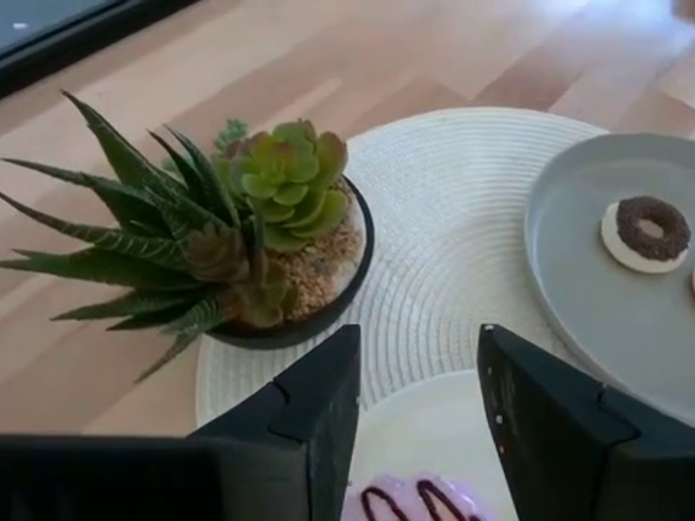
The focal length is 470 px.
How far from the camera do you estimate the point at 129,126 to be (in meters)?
0.33

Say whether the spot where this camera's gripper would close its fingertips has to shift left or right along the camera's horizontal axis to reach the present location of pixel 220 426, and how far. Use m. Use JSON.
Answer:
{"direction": "left", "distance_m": 0.030}

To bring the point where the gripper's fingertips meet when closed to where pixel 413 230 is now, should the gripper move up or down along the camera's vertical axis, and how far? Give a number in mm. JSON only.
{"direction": "up", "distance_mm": 39}

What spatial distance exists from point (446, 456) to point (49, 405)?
0.20m

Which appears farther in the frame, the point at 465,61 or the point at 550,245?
the point at 465,61

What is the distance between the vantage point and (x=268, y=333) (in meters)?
0.20

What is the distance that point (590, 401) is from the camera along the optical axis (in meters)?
0.07

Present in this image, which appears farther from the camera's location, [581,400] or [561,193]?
[561,193]

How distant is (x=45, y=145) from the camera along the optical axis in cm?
32.3

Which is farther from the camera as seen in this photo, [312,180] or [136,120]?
[136,120]

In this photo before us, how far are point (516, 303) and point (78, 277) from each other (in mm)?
220

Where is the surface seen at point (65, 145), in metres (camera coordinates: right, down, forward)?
(-0.191, -0.078, 0.324)

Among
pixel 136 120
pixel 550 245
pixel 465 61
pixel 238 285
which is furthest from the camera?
pixel 465 61

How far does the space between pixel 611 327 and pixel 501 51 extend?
0.835 feet

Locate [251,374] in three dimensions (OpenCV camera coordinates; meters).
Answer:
(-0.050, 0.059, 0.245)

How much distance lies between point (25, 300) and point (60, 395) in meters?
0.06

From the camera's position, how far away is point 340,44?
38.9 centimetres

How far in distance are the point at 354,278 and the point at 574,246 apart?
0.513 ft

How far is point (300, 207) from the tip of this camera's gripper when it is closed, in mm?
115

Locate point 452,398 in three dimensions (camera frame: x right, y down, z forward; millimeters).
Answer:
(54, 71, 236)

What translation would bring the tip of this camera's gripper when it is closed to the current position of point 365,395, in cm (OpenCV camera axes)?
(-0.4, 5.0, 13.3)

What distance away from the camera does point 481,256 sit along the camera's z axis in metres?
0.29

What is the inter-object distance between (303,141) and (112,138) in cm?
8.5

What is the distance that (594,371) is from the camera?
0.24 metres

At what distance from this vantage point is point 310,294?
8.15 inches

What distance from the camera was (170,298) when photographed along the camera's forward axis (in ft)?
0.59

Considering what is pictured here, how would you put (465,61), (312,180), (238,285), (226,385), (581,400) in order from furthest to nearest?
(465,61) > (226,385) > (312,180) > (238,285) > (581,400)
